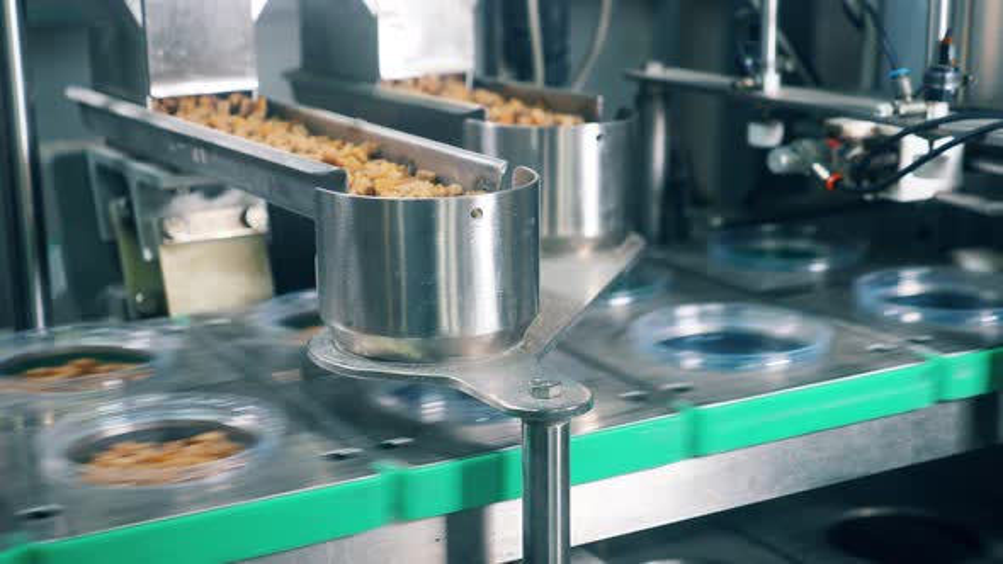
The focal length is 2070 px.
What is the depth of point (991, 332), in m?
1.465
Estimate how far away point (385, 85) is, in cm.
160.5
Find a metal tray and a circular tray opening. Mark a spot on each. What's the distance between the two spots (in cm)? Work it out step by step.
Metal tray: pixel (264, 158), depth ~ 136.1 cm
Circular tray opening: pixel (160, 440), depth ~ 132.6 cm
Offset across the image ~ 19.3 cm
Depth offset = 136.1 - 132.6 = 3.5 cm
Distance = sqrt(offset across the image**2 + depth offset**2) = sqrt(19.3**2 + 3.5**2) = 19.6 cm
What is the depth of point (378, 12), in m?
1.555
